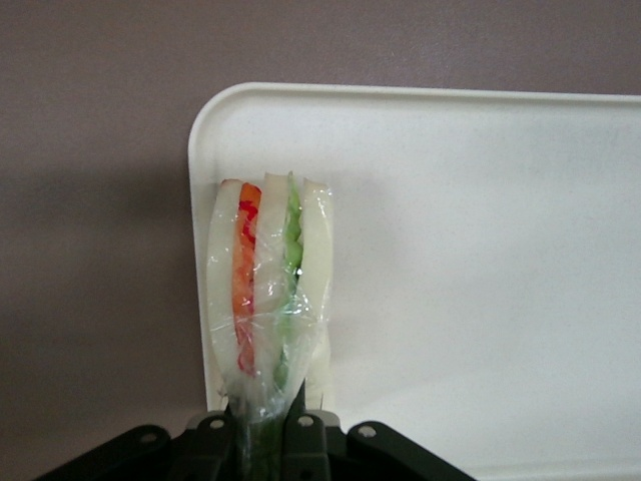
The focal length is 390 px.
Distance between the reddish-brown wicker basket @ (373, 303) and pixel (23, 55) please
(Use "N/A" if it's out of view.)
N/A

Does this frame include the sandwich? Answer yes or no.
yes

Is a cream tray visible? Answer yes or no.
yes

